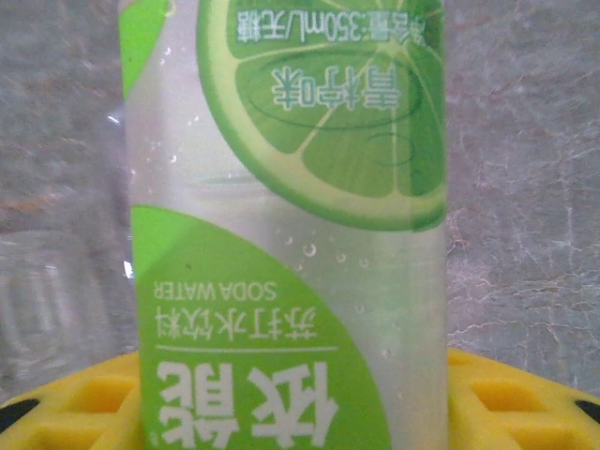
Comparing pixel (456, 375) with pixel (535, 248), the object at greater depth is pixel (535, 248).
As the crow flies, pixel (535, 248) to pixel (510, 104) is 9cm.
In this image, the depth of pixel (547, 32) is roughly 23cm.
